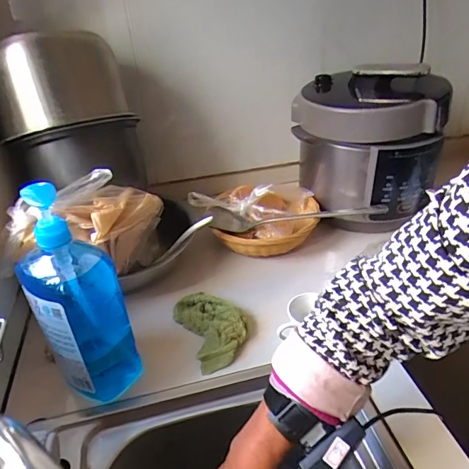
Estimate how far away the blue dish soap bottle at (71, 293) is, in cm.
49.9
